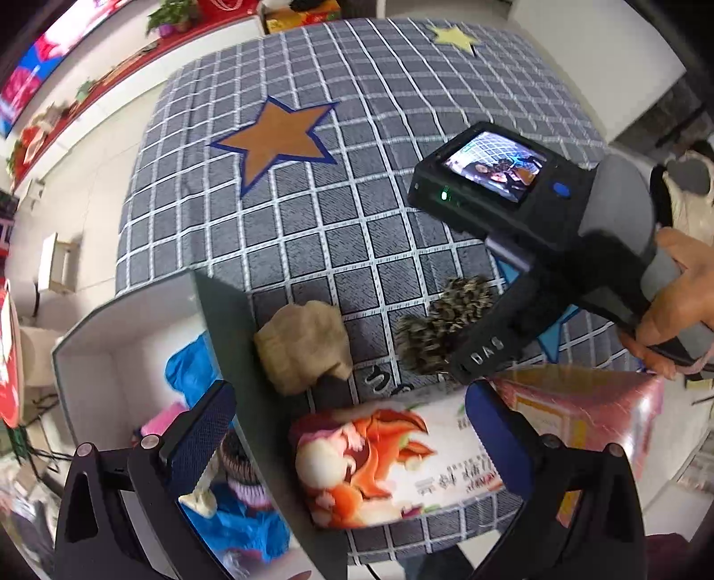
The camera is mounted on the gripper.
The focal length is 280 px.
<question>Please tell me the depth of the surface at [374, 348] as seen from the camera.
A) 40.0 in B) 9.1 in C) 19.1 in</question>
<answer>B)</answer>
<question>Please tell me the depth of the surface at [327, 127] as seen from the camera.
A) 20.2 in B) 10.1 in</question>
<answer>B)</answer>
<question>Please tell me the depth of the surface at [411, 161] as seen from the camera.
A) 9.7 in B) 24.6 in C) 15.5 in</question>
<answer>A)</answer>
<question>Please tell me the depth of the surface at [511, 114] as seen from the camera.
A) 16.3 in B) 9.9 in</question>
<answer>B)</answer>
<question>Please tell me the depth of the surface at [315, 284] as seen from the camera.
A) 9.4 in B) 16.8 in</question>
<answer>A)</answer>
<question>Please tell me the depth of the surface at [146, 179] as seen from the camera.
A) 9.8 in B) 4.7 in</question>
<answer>A)</answer>
